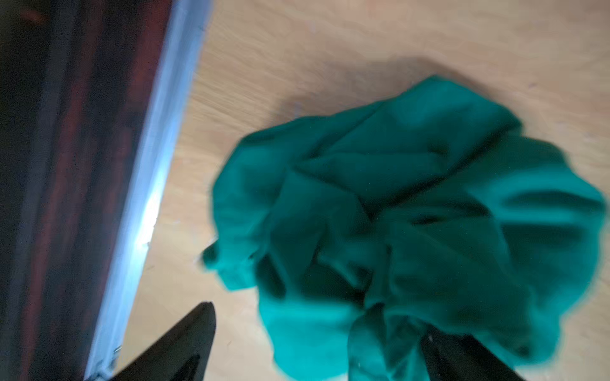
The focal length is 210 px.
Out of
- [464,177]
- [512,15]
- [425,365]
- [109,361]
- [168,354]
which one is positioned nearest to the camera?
[168,354]

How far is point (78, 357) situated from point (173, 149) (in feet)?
0.870

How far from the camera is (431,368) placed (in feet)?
0.272

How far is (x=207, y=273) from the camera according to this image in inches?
7.54

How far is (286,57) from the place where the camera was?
0.540 ft

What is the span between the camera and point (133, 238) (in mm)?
208

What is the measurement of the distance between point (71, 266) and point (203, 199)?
16.7 centimetres

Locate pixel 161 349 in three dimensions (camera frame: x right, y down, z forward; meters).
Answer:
(-0.045, 0.046, 0.065)

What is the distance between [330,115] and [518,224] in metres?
0.128

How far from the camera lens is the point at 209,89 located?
179 mm

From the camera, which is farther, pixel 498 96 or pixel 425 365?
pixel 498 96

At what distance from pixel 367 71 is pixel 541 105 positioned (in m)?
0.113

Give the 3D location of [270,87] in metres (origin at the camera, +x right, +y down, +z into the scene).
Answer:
(-0.030, -0.076, 0.169)

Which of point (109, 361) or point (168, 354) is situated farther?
point (109, 361)

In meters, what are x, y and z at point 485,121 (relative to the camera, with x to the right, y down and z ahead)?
(0.108, -0.039, 0.129)

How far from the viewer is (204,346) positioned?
87 millimetres

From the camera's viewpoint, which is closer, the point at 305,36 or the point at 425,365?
the point at 425,365

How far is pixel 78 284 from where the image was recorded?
22.3 centimetres

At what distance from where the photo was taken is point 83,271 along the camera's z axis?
0.223m

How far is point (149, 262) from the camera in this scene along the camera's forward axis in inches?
8.03

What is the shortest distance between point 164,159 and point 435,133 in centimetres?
21.9

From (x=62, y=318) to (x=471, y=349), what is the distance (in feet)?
1.160

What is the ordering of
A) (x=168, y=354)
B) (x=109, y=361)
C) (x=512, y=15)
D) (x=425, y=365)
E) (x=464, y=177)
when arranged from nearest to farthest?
1. (x=168, y=354)
2. (x=425, y=365)
3. (x=464, y=177)
4. (x=512, y=15)
5. (x=109, y=361)
